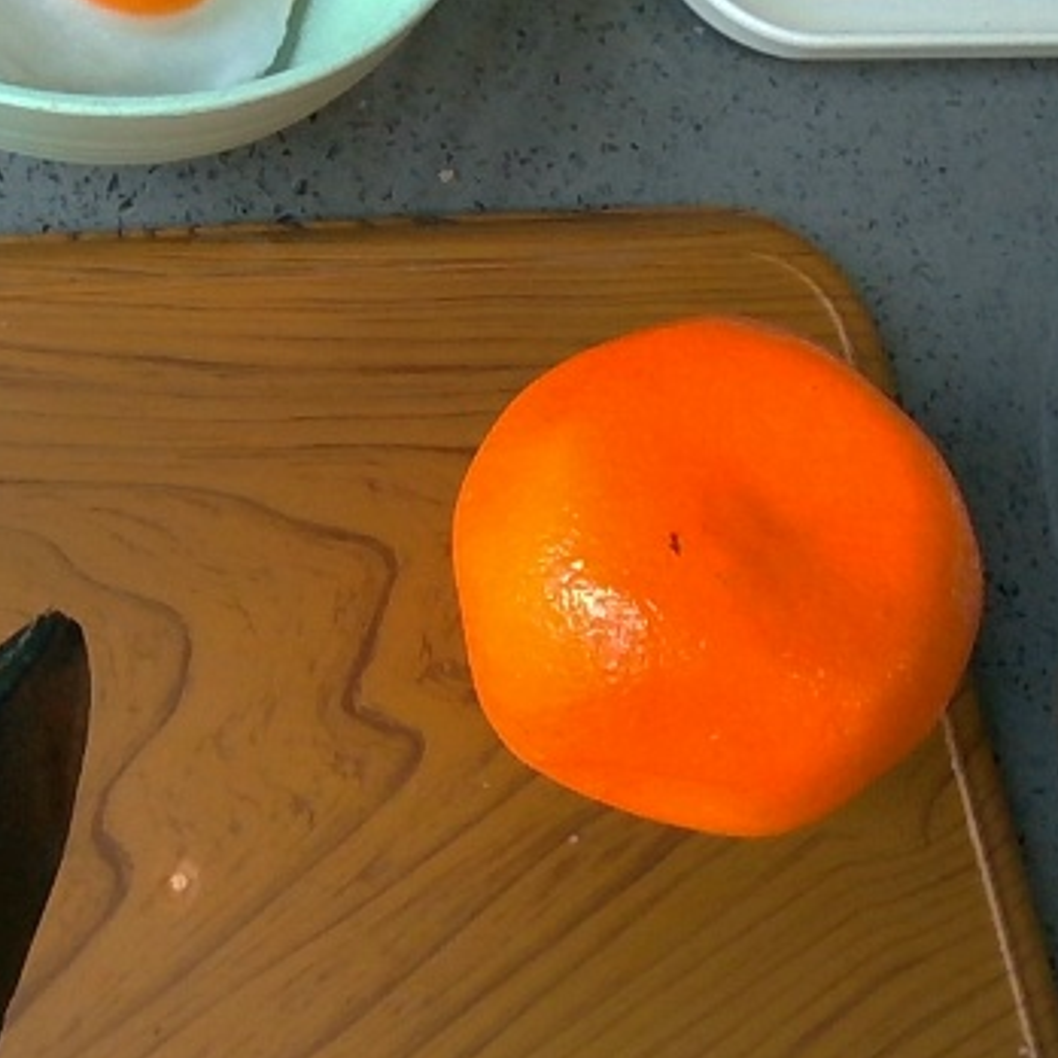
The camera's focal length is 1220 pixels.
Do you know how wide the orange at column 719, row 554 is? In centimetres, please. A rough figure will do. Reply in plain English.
The orange at column 719, row 554 is approximately 7 cm in width.
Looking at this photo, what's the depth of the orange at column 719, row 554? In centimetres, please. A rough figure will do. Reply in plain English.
The image puts the orange at column 719, row 554 at a depth of 15 cm.
